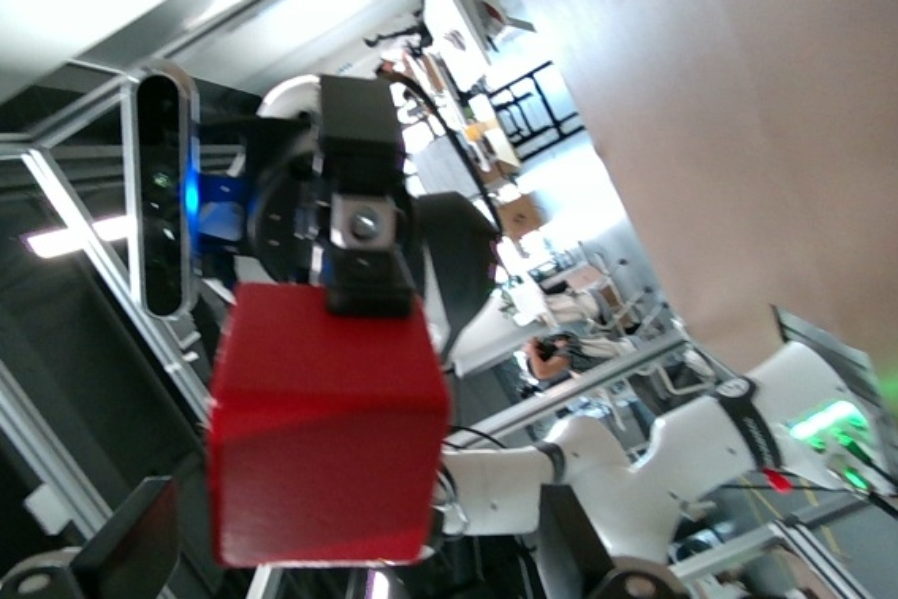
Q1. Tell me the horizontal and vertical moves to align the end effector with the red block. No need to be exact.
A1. 0.01 meters left / 0.03 meters up

